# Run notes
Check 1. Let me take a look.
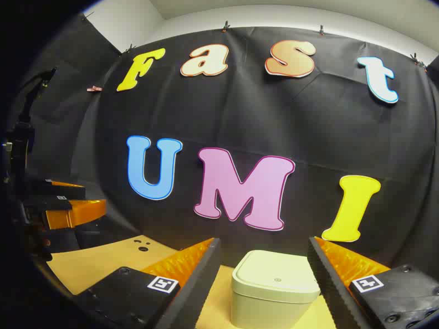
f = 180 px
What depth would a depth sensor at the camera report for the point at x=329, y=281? 6.4 centimetres
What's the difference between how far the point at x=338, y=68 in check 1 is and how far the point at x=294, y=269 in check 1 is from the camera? 17.1 centimetres
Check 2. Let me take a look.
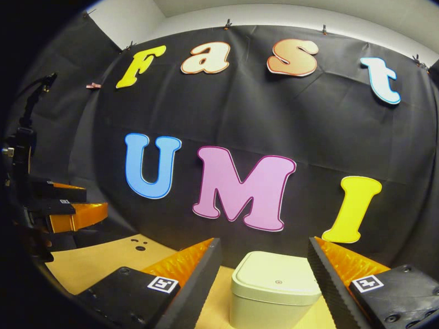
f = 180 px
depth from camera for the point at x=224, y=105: 63.9 centimetres
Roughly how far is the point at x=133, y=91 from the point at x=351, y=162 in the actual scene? 103.5 centimetres
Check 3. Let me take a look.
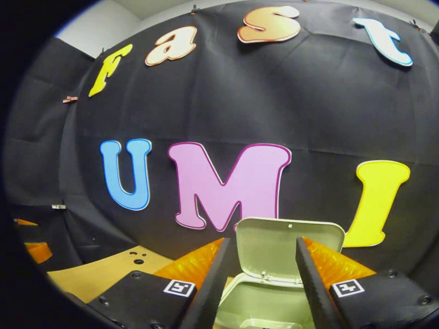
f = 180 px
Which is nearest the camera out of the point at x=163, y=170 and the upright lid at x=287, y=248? The upright lid at x=287, y=248
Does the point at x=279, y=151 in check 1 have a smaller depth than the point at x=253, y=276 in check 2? No
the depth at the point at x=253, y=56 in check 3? 41.6 centimetres
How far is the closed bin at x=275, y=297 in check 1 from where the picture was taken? 23.6 centimetres
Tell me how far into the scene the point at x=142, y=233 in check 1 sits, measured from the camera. 95.5 centimetres
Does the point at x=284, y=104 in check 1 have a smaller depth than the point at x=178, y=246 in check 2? Yes
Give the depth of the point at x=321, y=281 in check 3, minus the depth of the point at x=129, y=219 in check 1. -85.3 centimetres
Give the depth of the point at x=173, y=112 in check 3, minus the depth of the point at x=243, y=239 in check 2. -13.1 centimetres
